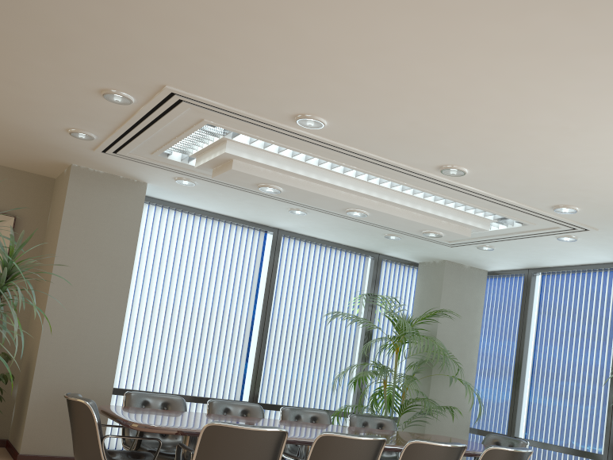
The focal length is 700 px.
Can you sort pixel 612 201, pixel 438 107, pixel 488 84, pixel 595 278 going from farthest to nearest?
pixel 595 278
pixel 612 201
pixel 438 107
pixel 488 84

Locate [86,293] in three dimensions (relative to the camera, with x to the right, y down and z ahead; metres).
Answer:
(-2.27, 0.66, 7.28)

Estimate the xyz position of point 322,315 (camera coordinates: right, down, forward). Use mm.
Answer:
(217, 1170, 9528)

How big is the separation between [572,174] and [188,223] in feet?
15.9

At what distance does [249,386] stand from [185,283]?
1.54 metres

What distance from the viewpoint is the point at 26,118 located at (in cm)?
605

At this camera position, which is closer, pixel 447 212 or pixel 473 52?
pixel 473 52

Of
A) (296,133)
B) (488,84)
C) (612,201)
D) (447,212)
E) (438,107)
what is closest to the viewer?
(488,84)

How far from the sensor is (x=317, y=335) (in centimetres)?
942

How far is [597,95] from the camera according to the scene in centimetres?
397

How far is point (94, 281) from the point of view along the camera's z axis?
24.1ft

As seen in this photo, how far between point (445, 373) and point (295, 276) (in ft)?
8.10

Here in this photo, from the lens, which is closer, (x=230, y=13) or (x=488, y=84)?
(x=230, y=13)

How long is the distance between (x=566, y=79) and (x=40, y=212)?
6121 millimetres

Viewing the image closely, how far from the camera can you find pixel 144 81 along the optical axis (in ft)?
15.8

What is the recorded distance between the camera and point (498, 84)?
4.03m

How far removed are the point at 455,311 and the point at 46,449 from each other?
5525 mm

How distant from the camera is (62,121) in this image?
599cm

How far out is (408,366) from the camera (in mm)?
9830

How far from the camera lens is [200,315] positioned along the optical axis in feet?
28.3

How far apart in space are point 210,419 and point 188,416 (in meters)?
0.20

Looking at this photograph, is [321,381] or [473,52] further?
[321,381]

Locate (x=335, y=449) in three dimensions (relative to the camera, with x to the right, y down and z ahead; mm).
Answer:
(212, 1639, 5102)
